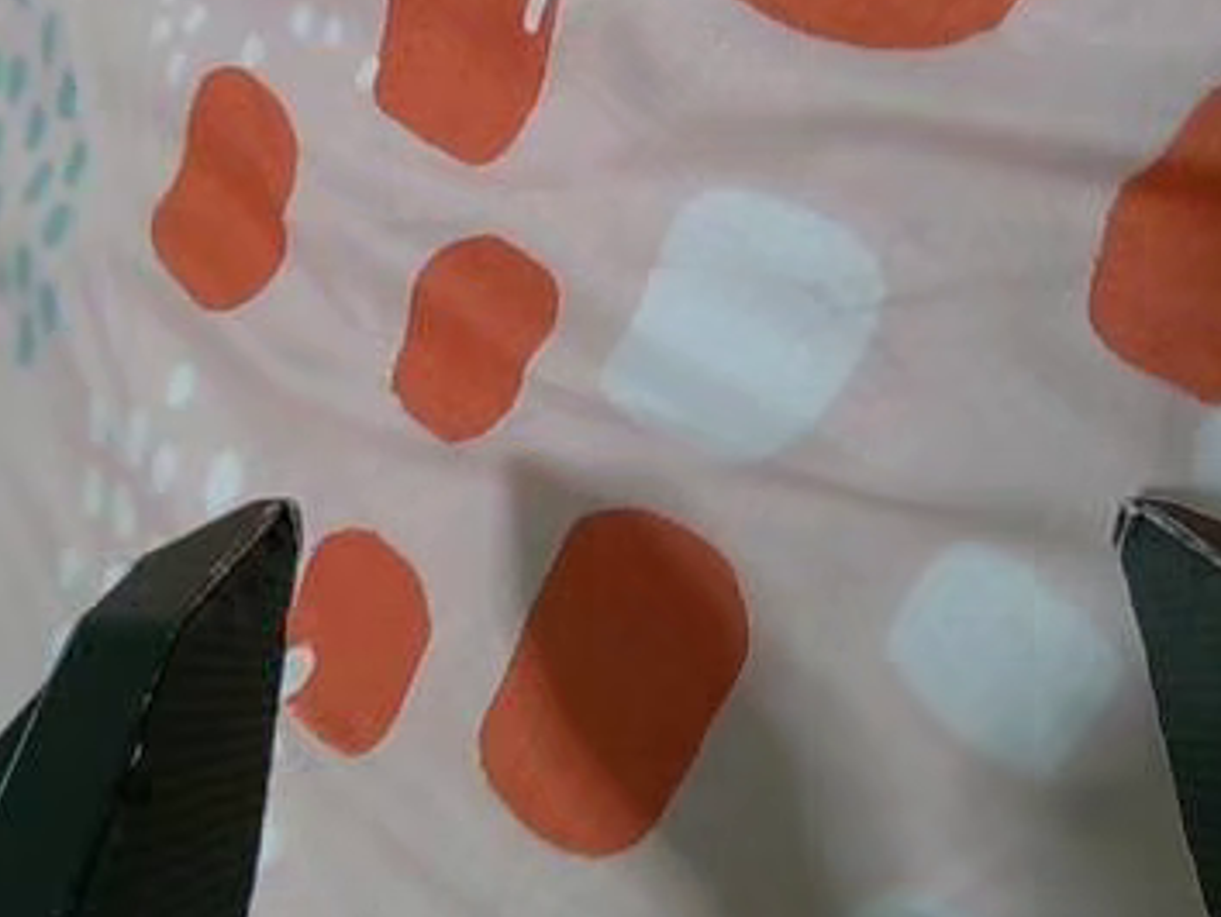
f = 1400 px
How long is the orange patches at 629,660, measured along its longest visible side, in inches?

1.4

